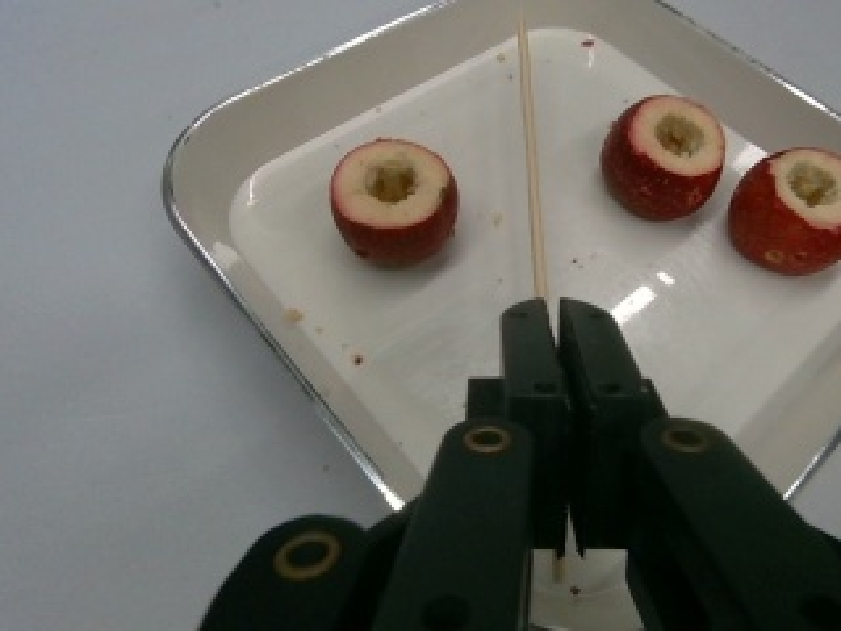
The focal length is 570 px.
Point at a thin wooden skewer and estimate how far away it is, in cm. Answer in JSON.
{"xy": [524, 35], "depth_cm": 18.3}
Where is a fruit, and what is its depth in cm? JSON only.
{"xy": [395, 190], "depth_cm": 13.8}
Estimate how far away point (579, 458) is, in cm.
7.9
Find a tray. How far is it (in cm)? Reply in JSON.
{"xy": [771, 353], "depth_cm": 13.4}
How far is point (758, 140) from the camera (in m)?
0.167
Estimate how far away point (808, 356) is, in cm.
13.5
